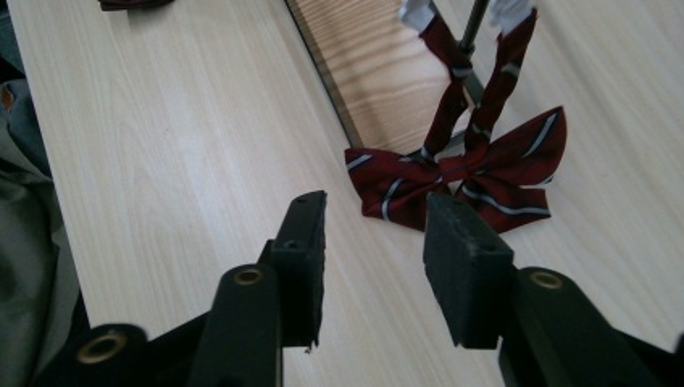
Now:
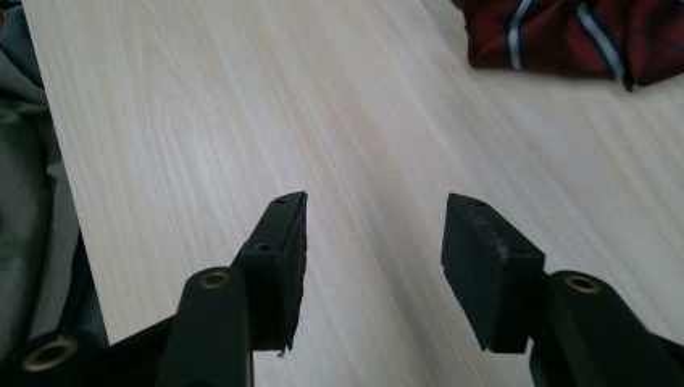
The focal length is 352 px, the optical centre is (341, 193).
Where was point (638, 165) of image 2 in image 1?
hidden
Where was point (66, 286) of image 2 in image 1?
[66, 331]
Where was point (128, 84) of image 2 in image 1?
[123, 200]
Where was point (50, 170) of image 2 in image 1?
[54, 237]
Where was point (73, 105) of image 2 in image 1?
[81, 213]
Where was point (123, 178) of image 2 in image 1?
[119, 274]
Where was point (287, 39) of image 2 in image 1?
[242, 179]
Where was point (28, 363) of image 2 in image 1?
on the gripper
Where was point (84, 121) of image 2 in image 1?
[90, 227]
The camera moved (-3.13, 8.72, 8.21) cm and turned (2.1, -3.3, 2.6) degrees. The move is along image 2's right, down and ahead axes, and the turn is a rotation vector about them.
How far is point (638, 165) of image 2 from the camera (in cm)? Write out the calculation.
In image 1: hidden, so can't triangulate
Depth ≈ 15.4 cm
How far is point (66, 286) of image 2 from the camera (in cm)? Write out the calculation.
In image 1: (66, 331)
Lens distortion: small
Corrected for the turn = (66, 331) rotated by (-2.1, 3.3, -2.6) degrees = (100, 352)
Shift in y = 352 - 286 = 66 px
Pixels from centre = 352 - 193 = 159 px
Depth = (focal length × move down - pixels from centre × move ahead) / shift = (352 × 8.72 - 159 × 8.21) / 66 = (3069.44 - 1305.39) / 66 = 1764.05 / 66 = 26.7 cm
